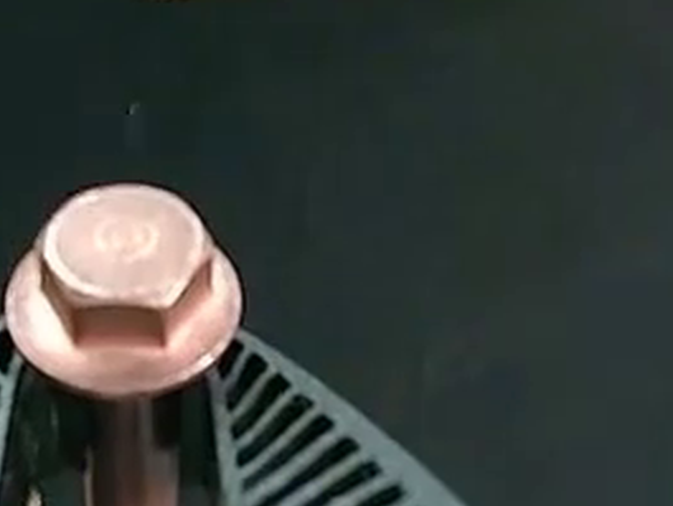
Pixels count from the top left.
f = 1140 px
Query: The copper bolt near (120, 306) to the surface at (631, 130), how far? Reply in plain English.
Result: About 42.1 centimeters, straight-line.
Query: What's the straight distance from the surface at (308, 222) over to the surface at (425, 158)? Reply in plain English.
Result: They're about 6.4 centimeters apart.
Query: How far away from the viewer does the surface at (125, 179) sit? Reply in plain English.
Result: 39.1 centimeters.
Query: how far the surface at (587, 133) from the surface at (501, 87)
Reply in plain English.
Result: roughly 4.0 centimeters
Query: What depth does the camera see the copper bolt near (120, 306) at? Reply in plain English.
Result: I'd say 10.6 centimeters.
Query: Of the surface at (425, 158) and the surface at (224, 293), which has the smaller depth? Reply in plain English.
Result: Going with the surface at (224, 293).
Query: How far off is the surface at (125, 179) from the surface at (224, 293)? Reply in plain English.
Result: 28.5 centimeters or so.
